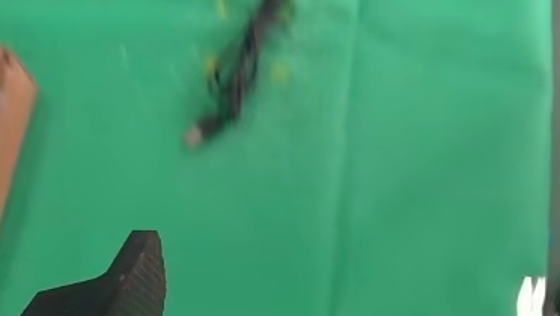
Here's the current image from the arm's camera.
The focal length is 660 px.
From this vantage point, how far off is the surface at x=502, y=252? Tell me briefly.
406 mm from the camera.
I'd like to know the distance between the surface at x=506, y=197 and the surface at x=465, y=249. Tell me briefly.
About 44 mm, straight-line.
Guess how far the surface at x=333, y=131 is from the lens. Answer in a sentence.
It's 447 mm away.
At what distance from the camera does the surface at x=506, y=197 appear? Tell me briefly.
Roughly 418 mm from the viewpoint.
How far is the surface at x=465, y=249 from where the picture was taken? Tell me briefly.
Roughly 409 mm.
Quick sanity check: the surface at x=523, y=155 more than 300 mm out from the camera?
Yes.
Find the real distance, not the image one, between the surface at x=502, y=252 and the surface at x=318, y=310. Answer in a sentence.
They're about 123 mm apart.
